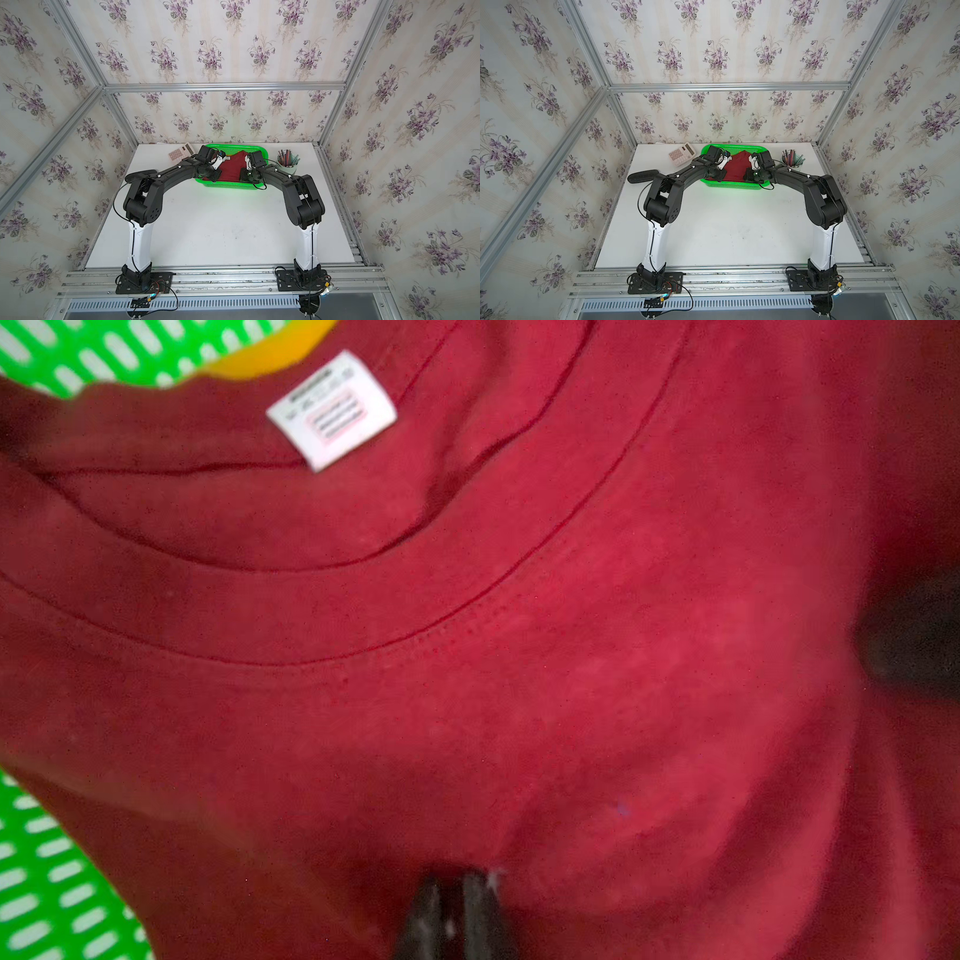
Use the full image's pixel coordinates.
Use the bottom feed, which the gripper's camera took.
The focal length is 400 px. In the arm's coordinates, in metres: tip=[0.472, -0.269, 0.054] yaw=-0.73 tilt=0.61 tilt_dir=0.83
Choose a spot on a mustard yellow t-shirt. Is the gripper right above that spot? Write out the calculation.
Mustard yellow t-shirt: at (269, 355)
Going straight down, the gripper lands at: (456, 894)
Gap right in the image: about -0.051 m
Gap up in the image: about 0.134 m
Image right, in the arm's axes = (cos(yaw), sin(yaw)) = (cos(-0.73), sin(-0.73)) = (0.745, -0.667)
Image up, in the arm's axes = (-sin(yaw), cos(yaw)) = (0.667, 0.745)
Move = gap right * image right + gap up * image up = -0.051 * (0.745, -0.667) + 0.134 * (0.667, 0.745) = (0.051, 0.134) m
Goal = tip + move = (0.472, -0.269) + (0.051, 0.134) = (0.523, -0.135) m
Distance to move = sqrt(0.051^2 + 0.134^2) = 0.143 m
Lined up (within 0.02 m)? 0.143 >= 0.02, so no
